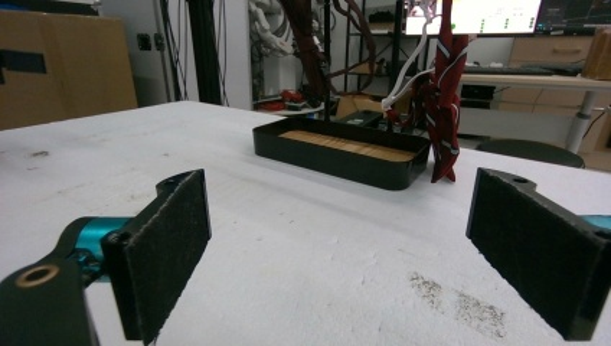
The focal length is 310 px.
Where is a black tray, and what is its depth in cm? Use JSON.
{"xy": [382, 173], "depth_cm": 29.8}
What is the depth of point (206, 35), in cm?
137.3
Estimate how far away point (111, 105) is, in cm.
180.5
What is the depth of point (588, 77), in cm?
119.6
